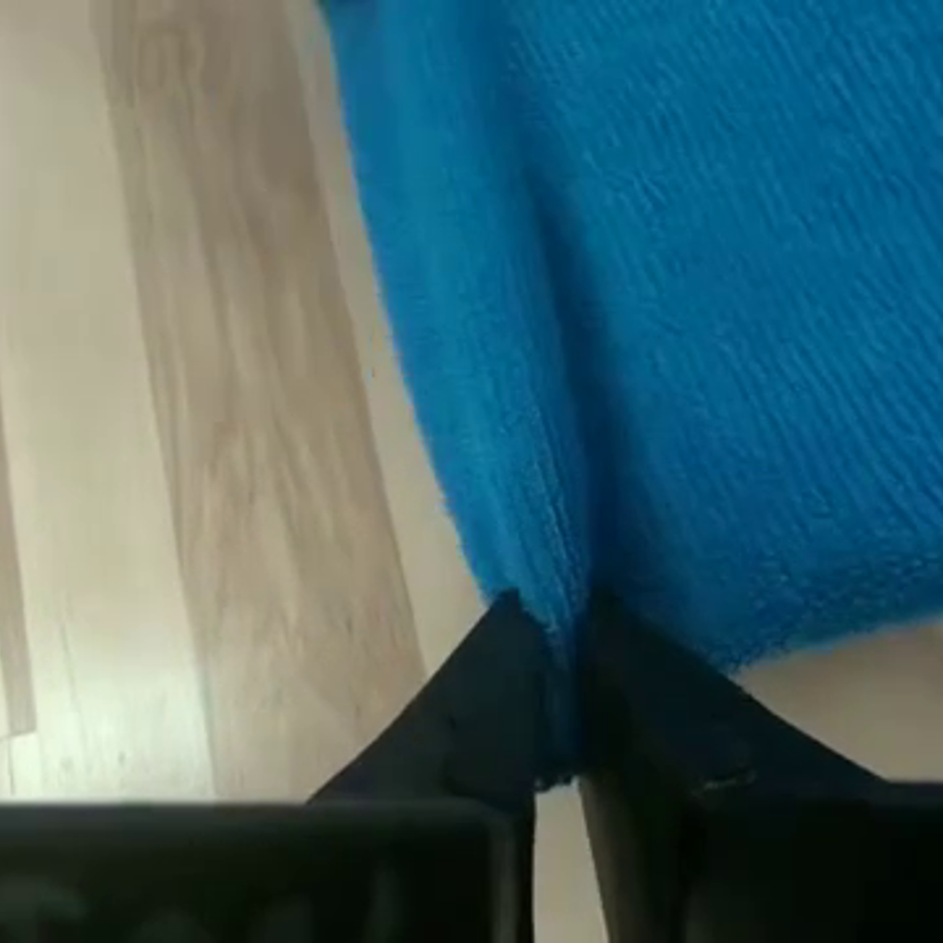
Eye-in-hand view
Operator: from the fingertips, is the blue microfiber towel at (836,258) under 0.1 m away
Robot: yes
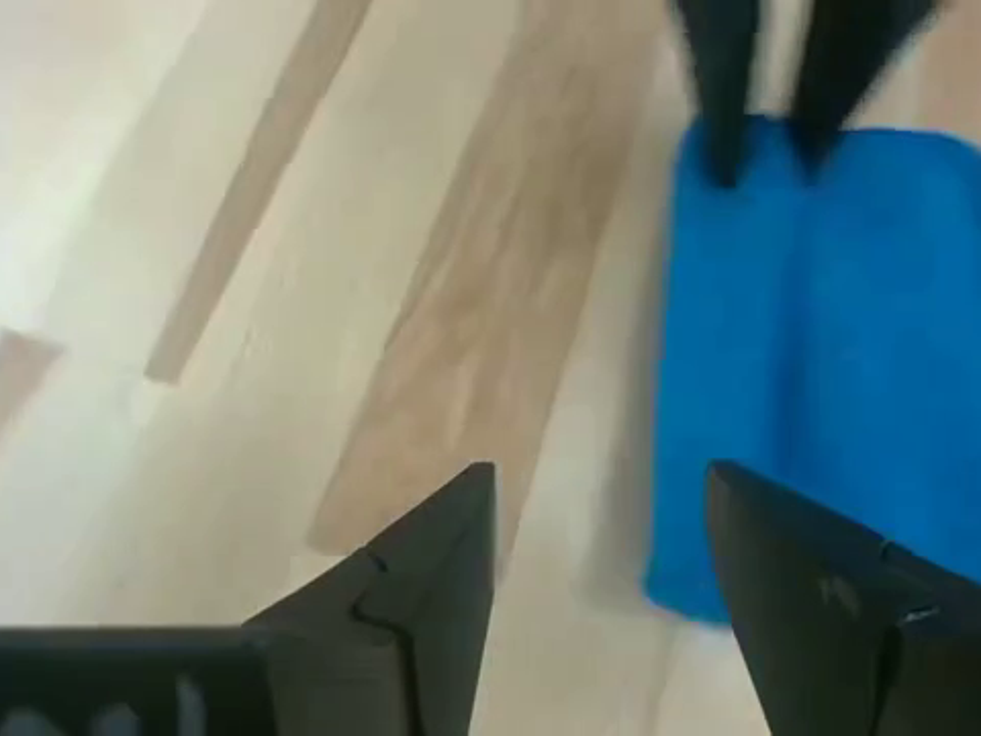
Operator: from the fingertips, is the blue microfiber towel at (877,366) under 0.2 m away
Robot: yes
